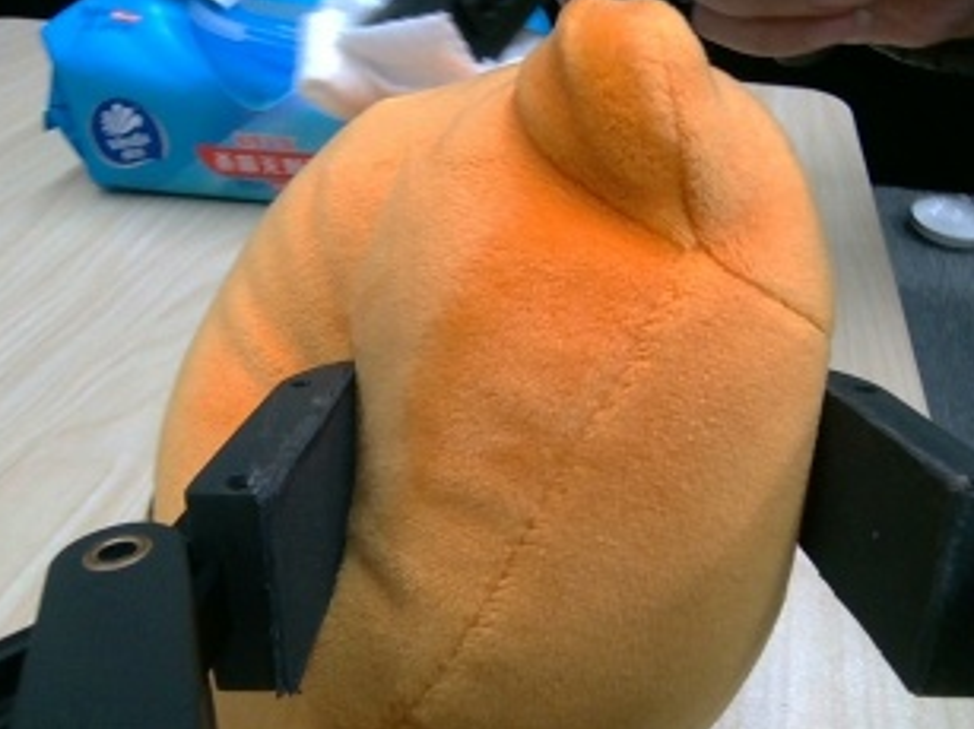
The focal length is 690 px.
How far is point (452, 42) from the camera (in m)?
0.13
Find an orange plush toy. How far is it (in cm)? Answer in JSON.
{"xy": [540, 245], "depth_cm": 7.2}
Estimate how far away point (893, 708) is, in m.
0.15
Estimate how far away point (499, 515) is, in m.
0.07
